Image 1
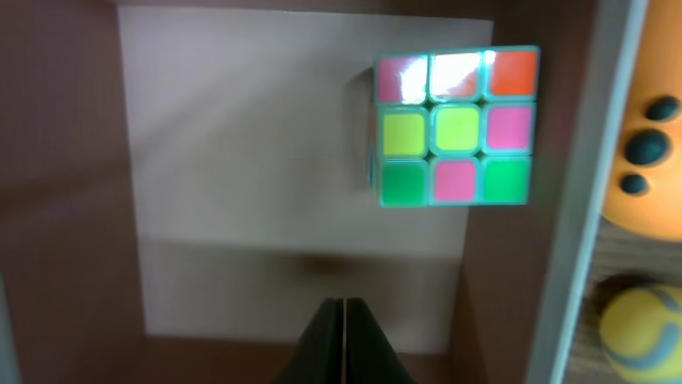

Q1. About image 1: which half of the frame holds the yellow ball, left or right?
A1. Right

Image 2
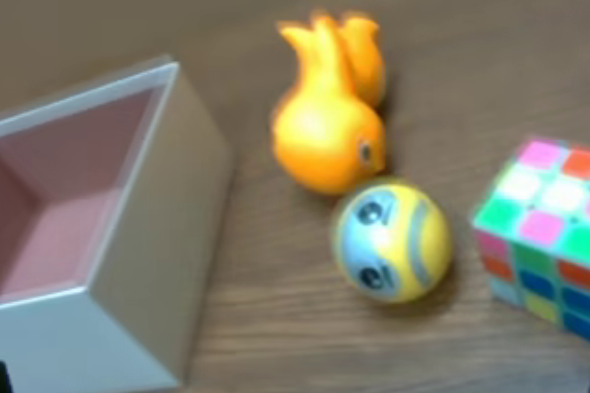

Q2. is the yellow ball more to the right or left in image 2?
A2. Right

